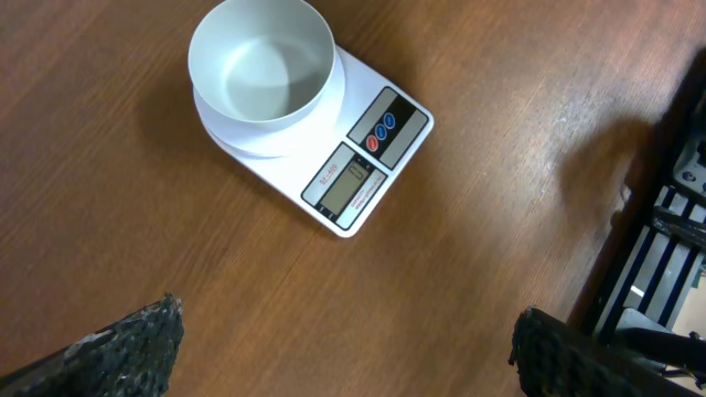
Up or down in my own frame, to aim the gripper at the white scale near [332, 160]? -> down
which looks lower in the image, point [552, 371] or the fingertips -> point [552, 371]
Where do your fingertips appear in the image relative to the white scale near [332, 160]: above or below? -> below
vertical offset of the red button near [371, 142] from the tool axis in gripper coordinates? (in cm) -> down 3.2 cm
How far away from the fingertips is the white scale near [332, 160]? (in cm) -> about 25.5 cm
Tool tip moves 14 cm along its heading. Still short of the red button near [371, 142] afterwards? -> yep
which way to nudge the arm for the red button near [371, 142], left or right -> right
